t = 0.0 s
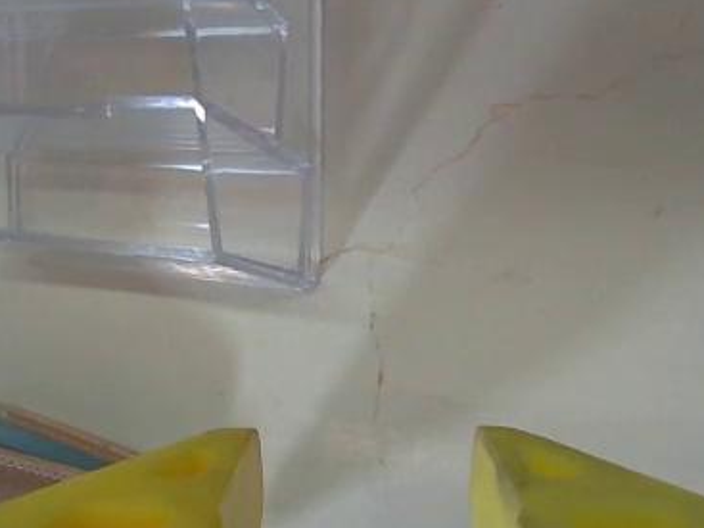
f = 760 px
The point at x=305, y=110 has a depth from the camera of 8 inches.
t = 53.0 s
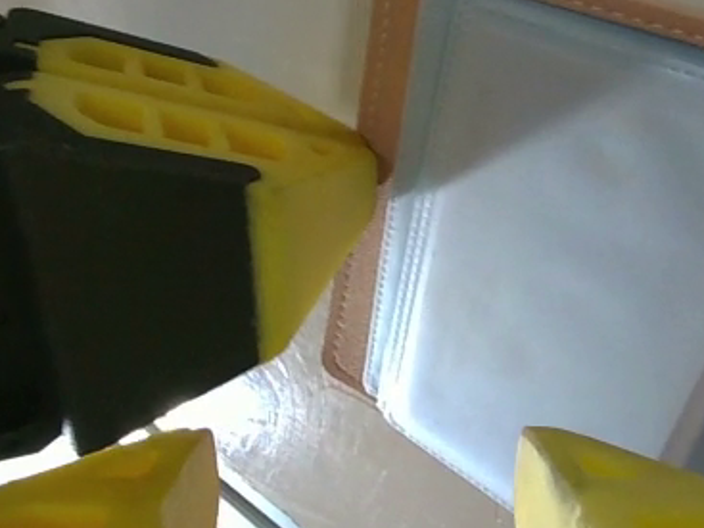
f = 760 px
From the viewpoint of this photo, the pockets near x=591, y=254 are 5 inches away.
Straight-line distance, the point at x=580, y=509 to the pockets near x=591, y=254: 2 inches.
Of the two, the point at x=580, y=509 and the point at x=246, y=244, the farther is the point at x=246, y=244.
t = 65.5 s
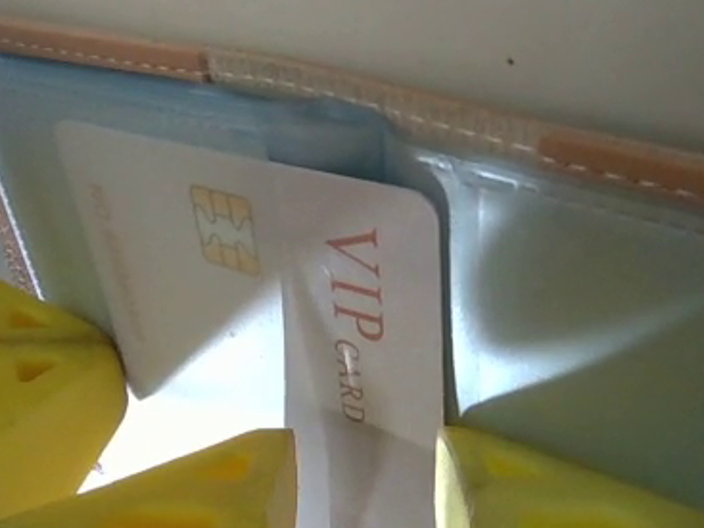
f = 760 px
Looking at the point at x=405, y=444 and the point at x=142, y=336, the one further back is the point at x=142, y=336.
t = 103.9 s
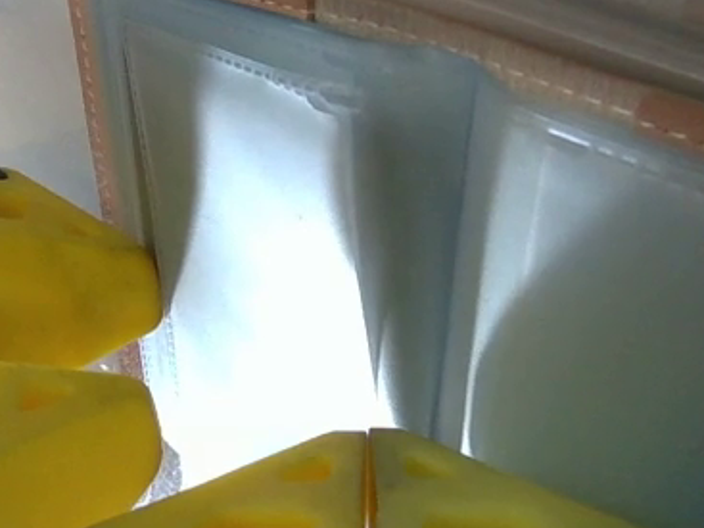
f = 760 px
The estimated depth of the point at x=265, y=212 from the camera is 5 inches.
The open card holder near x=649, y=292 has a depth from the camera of 3 inches.
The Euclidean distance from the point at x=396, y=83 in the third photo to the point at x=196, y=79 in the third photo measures 1 inch.
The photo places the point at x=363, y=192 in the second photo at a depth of 5 inches.
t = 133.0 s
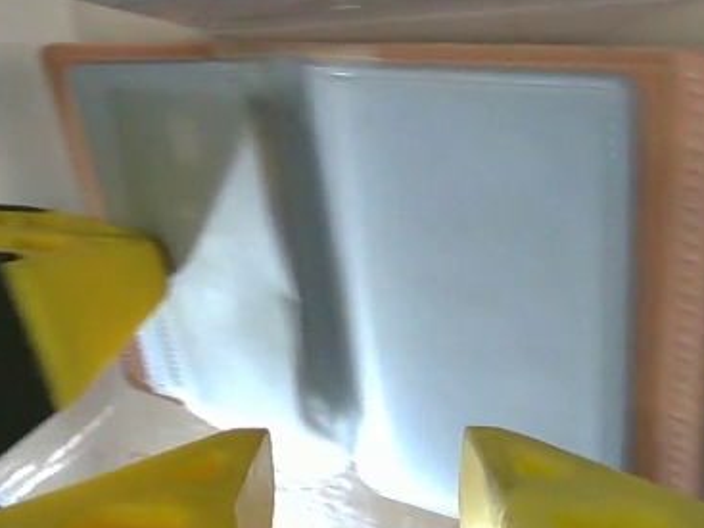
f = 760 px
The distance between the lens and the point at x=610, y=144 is 5 inches.
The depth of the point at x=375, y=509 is 8 inches.
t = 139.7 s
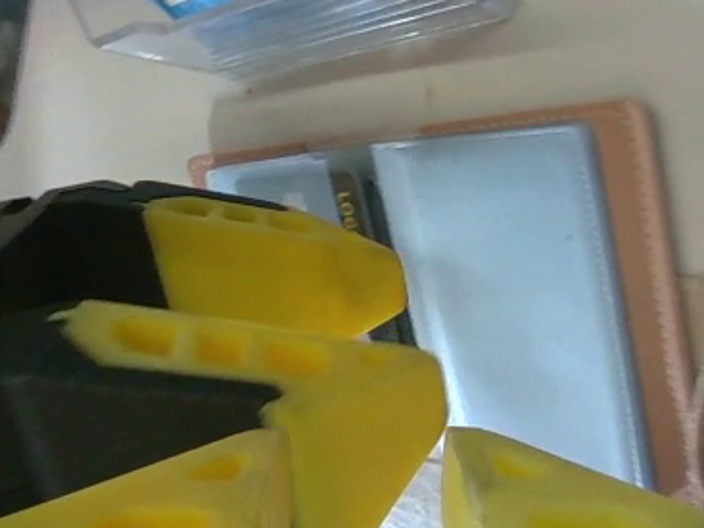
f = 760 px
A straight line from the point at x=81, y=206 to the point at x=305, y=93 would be 3 inches long.
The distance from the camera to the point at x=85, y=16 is 11 inches.
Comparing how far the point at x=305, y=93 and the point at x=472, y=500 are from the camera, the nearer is the point at x=472, y=500.
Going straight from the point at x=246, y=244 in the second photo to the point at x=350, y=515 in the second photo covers 5 inches.
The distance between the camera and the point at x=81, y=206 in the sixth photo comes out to 7 inches.
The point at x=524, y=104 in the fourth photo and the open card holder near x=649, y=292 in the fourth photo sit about 1 inch from each other.
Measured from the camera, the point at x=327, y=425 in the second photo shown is 8 inches away.
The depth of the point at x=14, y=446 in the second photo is 5 inches.
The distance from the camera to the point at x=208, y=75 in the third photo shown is 4 inches.
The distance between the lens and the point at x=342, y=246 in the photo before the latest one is 6 inches.
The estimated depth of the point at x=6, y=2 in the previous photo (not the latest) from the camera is 8 inches.
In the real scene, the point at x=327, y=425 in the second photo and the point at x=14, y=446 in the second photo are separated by 4 inches, point to point.
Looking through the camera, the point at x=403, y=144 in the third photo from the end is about 4 inches away.
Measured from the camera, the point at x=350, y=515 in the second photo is 9 inches away.
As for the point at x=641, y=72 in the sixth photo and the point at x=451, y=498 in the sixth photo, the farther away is the point at x=641, y=72 in the sixth photo.
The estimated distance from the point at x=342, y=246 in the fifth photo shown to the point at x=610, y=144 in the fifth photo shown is 2 inches.
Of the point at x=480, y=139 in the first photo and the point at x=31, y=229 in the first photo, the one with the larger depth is the point at x=31, y=229 in the first photo.
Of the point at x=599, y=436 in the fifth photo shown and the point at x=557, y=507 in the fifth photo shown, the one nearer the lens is the point at x=557, y=507 in the fifth photo shown.
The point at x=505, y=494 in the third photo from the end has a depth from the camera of 3 inches.
